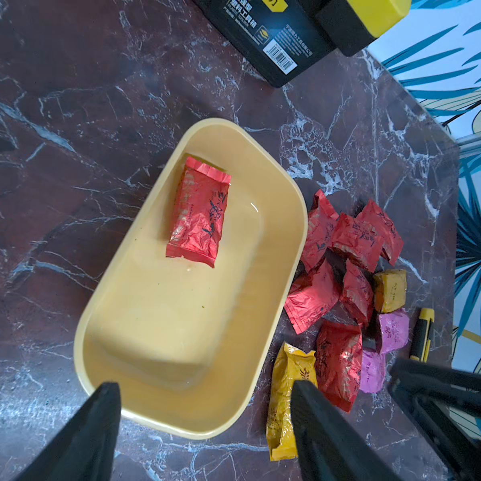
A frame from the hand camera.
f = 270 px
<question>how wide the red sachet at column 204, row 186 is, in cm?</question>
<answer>Best guess: 5.1 cm.</answer>
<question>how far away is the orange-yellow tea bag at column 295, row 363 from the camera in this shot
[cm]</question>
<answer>The depth is 32.8 cm.</answer>
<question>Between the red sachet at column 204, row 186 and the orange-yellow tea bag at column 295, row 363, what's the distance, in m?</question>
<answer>About 0.228 m, straight-line.</answer>
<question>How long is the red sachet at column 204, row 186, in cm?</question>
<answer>Estimated 9.8 cm.</answer>
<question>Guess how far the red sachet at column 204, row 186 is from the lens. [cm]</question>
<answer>It's 27.2 cm away.</answer>
